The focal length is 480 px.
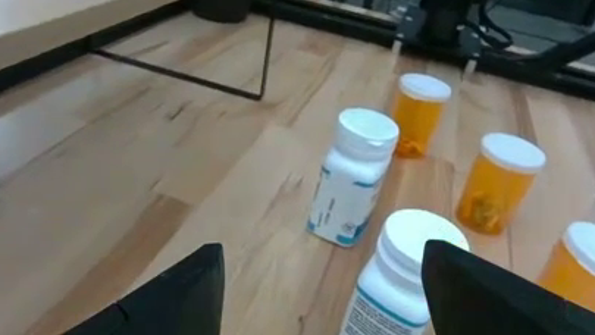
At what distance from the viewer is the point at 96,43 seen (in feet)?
1.753

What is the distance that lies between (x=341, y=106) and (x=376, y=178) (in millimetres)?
227

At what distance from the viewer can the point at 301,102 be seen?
51.2 cm

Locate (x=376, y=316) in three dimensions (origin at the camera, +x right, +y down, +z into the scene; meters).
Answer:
(0.036, 0.068, 0.217)

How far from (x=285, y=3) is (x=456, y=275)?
28.72 inches

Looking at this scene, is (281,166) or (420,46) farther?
(420,46)

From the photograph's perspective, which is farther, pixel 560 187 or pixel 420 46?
pixel 420 46

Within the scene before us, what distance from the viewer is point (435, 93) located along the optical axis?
16.33 inches

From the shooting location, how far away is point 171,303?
0.073 m

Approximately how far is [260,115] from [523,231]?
254mm

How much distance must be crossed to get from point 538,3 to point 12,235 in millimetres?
3890

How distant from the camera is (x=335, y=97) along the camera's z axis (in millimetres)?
534

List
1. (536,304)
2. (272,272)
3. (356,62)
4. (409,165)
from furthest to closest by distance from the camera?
(356,62), (409,165), (272,272), (536,304)

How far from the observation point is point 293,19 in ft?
2.461

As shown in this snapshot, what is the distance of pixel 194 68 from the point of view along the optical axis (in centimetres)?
53.8

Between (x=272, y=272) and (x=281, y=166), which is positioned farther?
(x=281, y=166)

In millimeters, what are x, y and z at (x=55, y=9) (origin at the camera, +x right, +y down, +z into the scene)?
(-100, -65, 194)

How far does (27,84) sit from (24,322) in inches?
11.13

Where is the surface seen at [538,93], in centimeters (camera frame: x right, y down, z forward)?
(33.2, -10.2, 66.9)

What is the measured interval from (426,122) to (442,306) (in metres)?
0.353

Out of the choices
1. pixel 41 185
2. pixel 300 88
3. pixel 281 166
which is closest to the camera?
pixel 41 185

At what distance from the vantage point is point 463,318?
87mm

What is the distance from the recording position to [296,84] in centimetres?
54.7
